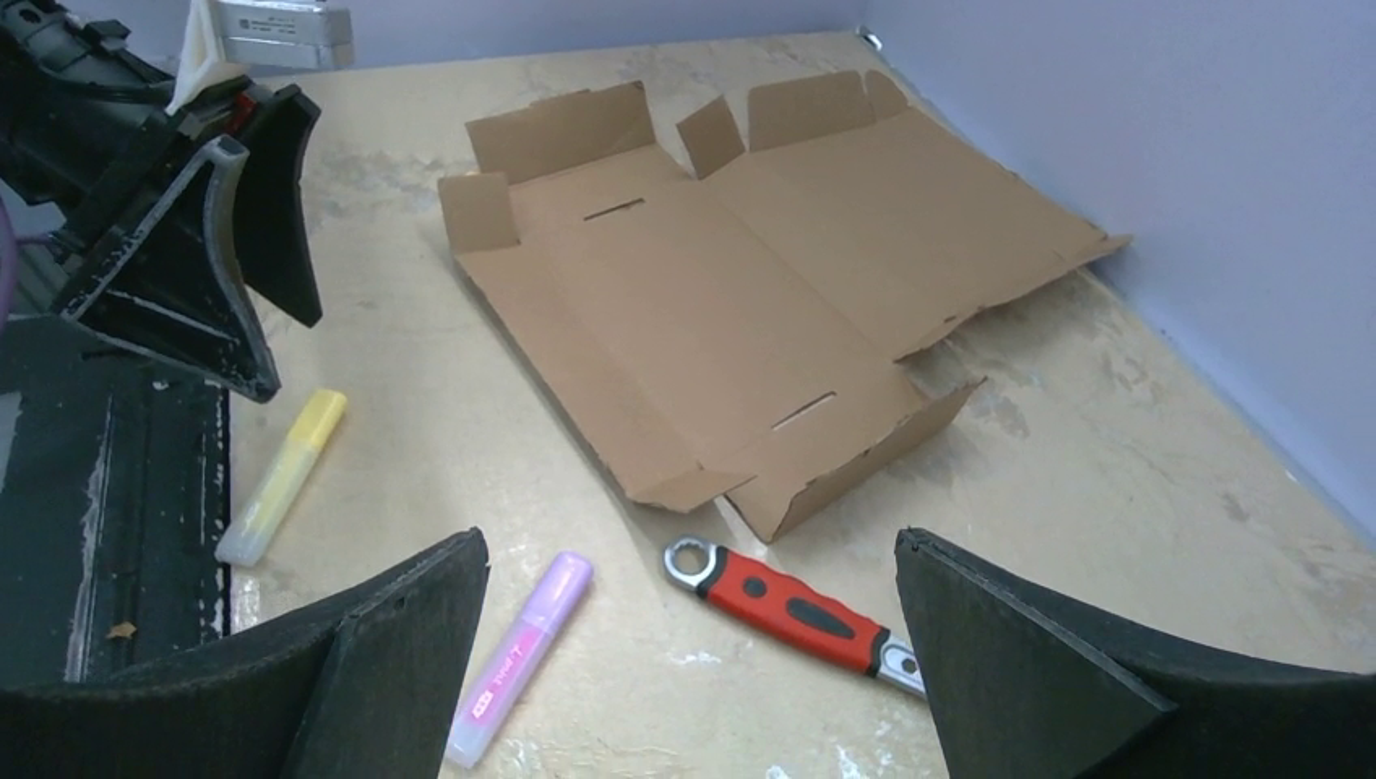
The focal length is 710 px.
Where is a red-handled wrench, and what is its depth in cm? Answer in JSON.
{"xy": [756, 593], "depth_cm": 40.9}
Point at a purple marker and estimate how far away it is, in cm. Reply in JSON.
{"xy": [523, 648], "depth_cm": 36.8}
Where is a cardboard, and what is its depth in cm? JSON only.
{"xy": [714, 299], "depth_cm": 56.2}
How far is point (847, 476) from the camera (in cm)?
43.7
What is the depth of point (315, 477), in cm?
43.2
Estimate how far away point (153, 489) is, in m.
0.41
